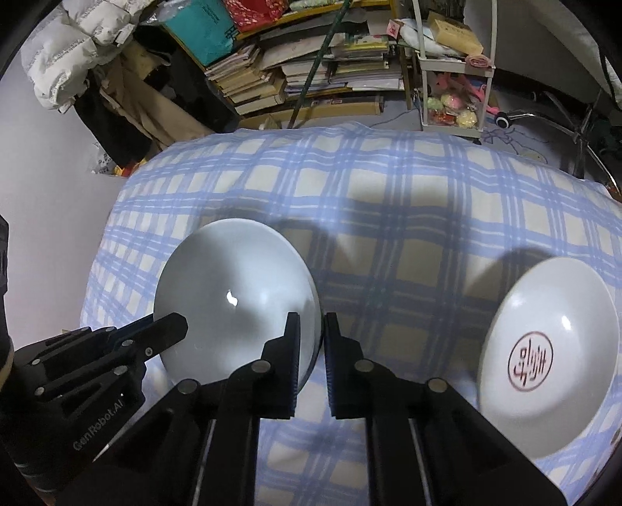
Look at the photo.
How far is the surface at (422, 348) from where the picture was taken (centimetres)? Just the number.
13.2
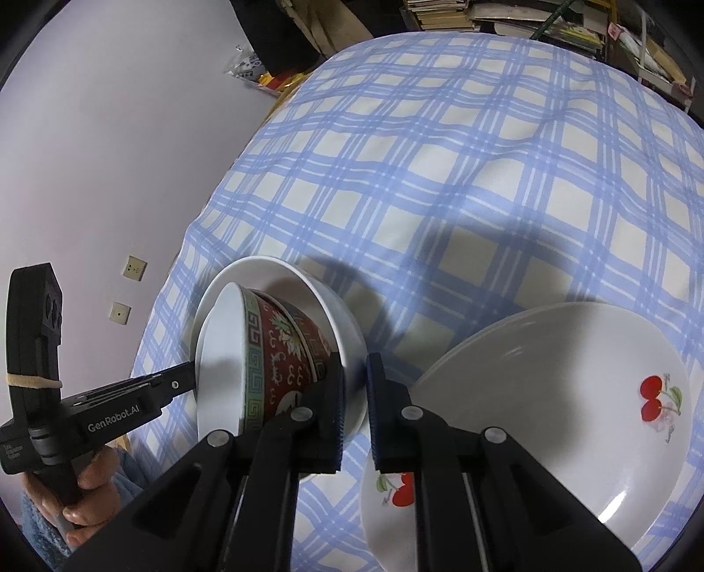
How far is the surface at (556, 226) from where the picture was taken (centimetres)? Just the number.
12.0
